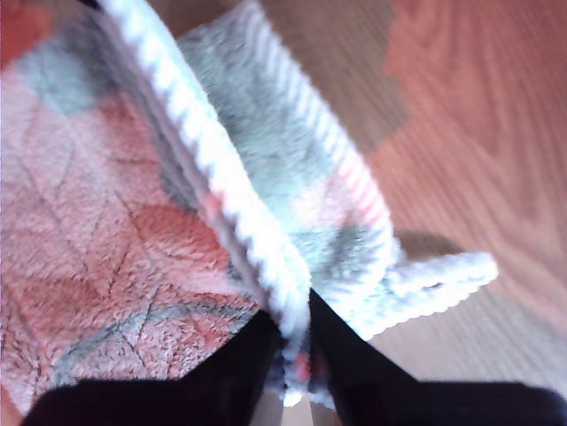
viewer distance to the surface at (82, 33) ... 0.152 meters
the surface at (525, 239) distance from lens ... 0.183 meters
range the surface at (525, 239) to the surface at (414, 40) ... 0.103 meters
measured depth of the surface at (101, 323) ... 0.143 meters
the surface at (554, 340) observed depth ... 0.183 meters
sensor-to-surface at (430, 74) distance ... 0.180 meters
range to the surface at (423, 116) ... 0.179 meters
